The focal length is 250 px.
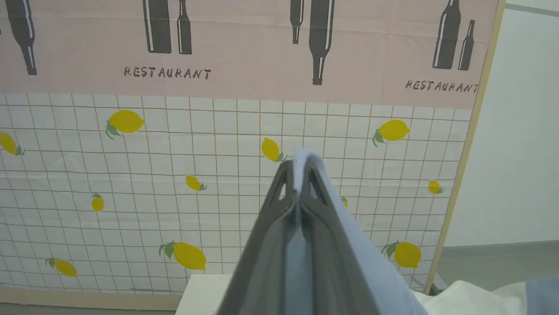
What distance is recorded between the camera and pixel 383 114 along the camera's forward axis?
542 millimetres

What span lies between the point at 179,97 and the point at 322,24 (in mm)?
328

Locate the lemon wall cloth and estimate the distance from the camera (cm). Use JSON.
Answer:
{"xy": [116, 180], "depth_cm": 57.7}

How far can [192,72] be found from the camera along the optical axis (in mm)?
501

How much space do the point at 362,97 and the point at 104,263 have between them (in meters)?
0.77

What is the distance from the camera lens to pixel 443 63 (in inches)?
20.07

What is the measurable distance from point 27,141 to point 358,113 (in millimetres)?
734

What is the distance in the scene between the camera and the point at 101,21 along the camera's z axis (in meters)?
0.47

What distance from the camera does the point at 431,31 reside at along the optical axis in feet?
1.60

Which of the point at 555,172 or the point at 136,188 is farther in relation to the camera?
the point at 555,172

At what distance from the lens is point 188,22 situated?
18.54 inches

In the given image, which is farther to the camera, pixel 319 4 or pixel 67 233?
pixel 67 233

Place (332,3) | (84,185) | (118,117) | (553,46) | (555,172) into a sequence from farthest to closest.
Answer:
(555,172), (553,46), (84,185), (118,117), (332,3)

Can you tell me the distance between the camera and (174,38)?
480 mm

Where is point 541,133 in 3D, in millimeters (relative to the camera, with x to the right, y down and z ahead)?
(855, -79, 739)

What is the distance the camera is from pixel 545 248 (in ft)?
2.97

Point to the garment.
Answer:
(371,262)

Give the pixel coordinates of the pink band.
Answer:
(243, 78)

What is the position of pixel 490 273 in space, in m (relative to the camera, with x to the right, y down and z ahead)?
(0.767, 0.422, 0.852)

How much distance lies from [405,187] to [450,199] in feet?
0.44
